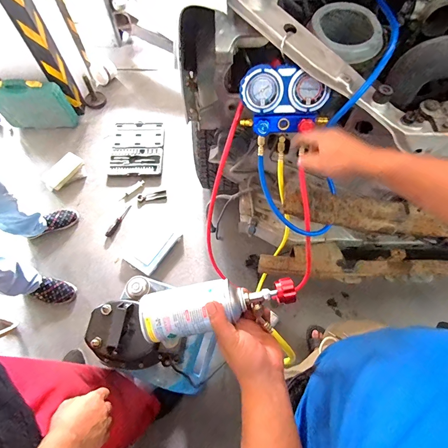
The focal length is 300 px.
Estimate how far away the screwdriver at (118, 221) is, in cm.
151.3
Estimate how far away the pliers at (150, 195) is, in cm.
157.4
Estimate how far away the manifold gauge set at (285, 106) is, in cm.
57.5
